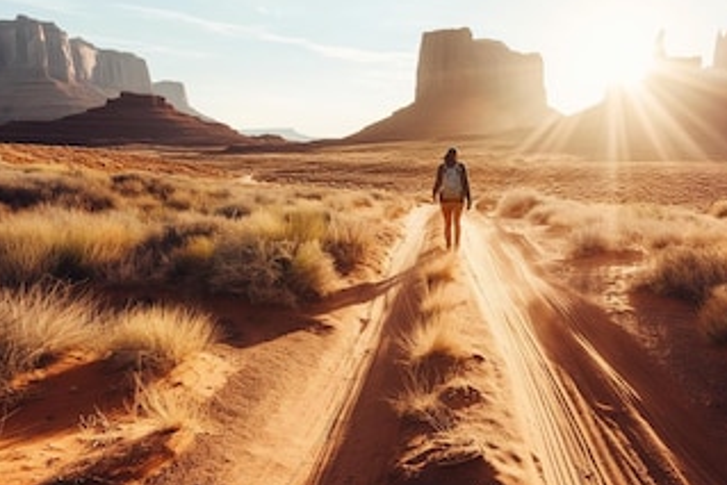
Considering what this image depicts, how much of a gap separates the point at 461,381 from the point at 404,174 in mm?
47524

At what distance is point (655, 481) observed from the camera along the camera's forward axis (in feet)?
13.5

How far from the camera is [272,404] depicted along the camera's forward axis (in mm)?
5796

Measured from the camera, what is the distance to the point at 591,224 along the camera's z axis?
14328mm

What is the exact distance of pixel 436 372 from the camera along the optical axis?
243 inches

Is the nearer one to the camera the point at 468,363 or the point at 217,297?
the point at 468,363

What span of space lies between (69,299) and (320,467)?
4.49 meters

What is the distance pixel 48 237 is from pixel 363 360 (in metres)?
5.21

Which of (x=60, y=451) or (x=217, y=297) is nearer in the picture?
(x=60, y=451)

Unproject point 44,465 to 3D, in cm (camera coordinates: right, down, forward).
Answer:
(-216, 155, 450)

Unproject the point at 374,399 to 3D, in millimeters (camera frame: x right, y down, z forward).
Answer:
(164, 1562, 5872)

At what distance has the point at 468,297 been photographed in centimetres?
922

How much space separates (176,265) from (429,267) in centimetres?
446

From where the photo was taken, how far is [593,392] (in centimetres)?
575

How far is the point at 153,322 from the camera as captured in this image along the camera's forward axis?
6310mm

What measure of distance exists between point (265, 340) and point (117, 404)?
7.02 feet

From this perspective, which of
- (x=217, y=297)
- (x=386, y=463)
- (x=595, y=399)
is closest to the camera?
(x=386, y=463)

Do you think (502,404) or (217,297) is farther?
(217,297)

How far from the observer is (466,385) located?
562 cm

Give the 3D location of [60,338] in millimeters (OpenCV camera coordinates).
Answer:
(-2825, 914, 6152)

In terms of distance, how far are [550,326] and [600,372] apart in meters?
1.67

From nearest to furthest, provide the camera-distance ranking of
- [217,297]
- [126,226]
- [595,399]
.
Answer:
[595,399] → [217,297] → [126,226]

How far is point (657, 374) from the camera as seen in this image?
6.11 metres
